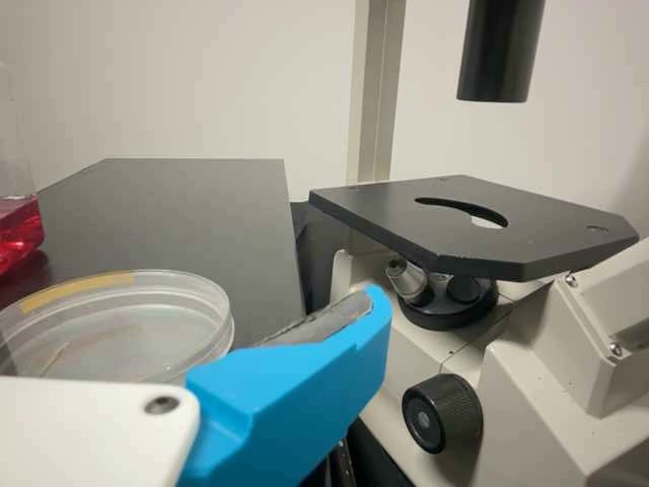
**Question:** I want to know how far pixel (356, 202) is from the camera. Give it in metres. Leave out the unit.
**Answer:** 0.341

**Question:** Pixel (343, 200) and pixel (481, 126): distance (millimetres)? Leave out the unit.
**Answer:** 824

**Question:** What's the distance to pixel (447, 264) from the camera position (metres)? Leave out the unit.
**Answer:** 0.244

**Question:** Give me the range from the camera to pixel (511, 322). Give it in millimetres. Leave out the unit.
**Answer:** 281

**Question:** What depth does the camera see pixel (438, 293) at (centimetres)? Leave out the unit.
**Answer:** 33.2

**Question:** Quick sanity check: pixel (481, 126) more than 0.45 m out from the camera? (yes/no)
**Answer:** yes

